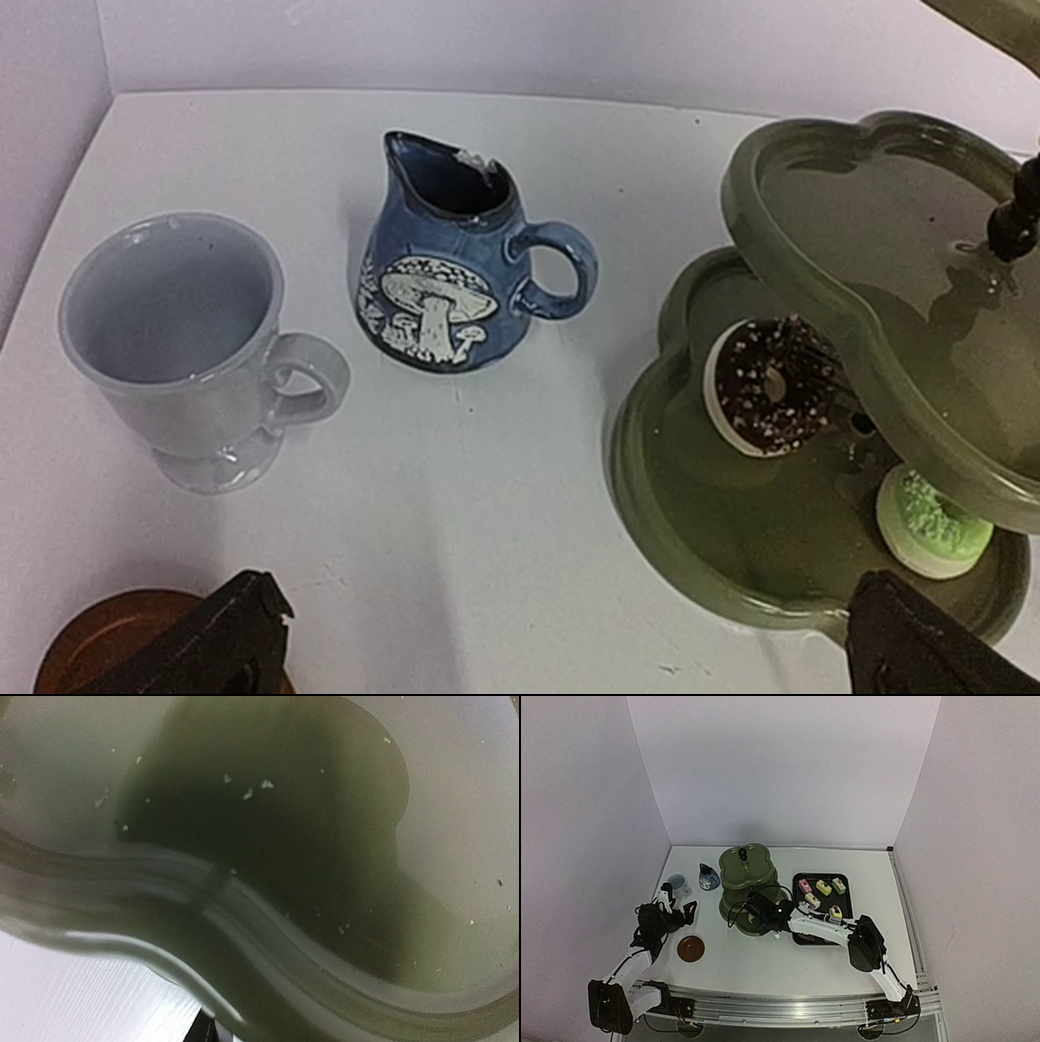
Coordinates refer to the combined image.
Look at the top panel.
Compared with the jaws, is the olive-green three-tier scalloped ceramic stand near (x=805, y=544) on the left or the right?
right
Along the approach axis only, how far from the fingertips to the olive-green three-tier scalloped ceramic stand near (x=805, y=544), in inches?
5.7 in
